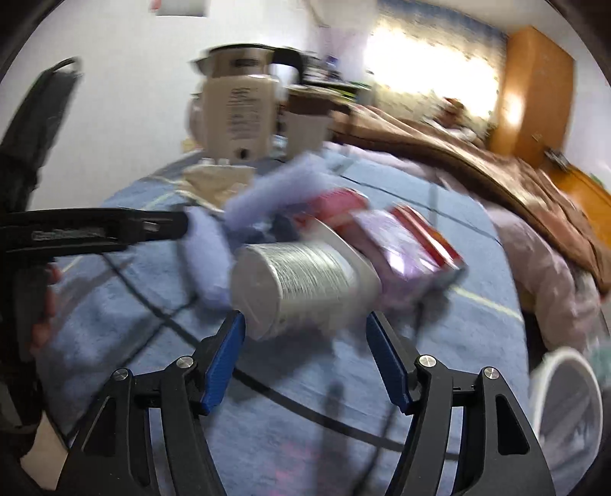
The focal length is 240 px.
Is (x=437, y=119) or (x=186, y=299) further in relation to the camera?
(x=437, y=119)

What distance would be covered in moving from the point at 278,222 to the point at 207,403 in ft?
0.493

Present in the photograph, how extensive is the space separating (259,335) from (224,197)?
0.179m

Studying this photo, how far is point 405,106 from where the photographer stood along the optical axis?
200.8 cm

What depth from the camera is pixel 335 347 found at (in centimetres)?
14.7

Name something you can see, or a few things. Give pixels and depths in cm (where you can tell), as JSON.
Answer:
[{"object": "purple carton", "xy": [401, 248], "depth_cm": 14.8}, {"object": "white bin", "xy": [564, 400]}, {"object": "white yogurt cup", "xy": [301, 282], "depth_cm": 11.3}, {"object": "red can", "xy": [336, 206], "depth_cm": 18.8}]

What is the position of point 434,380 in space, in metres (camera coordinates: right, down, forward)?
(0.044, 0.042, 0.062)

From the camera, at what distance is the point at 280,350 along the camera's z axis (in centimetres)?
14.3

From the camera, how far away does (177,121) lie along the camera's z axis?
1108mm

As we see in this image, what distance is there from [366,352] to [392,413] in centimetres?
4.7

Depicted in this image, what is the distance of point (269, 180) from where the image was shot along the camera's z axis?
18.0 cm

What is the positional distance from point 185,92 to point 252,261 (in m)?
1.532

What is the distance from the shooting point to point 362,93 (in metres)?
1.947

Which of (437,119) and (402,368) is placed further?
(437,119)

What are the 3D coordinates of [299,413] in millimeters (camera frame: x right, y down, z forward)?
(-3, 89, 113)

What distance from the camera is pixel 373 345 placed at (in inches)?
4.10

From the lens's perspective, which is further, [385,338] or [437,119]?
[437,119]

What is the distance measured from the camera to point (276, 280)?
105mm
